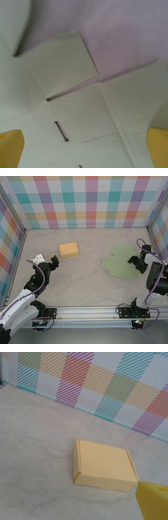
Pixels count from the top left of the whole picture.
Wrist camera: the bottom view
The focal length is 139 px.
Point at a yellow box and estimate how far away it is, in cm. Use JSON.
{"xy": [104, 465], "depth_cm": 33.2}
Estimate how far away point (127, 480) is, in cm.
31.8
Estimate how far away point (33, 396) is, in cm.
53.3
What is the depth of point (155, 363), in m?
0.433
